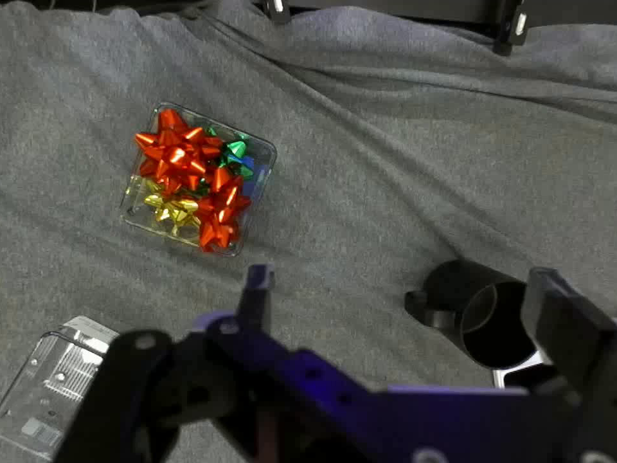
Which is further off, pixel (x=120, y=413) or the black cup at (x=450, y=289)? The black cup at (x=450, y=289)
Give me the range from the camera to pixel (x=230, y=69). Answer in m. 0.431 metres
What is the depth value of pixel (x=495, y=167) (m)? 0.462 metres
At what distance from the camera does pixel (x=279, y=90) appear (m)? 0.438 metres
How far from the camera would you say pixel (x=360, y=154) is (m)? 0.446 metres
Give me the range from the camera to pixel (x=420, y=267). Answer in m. 0.470 metres
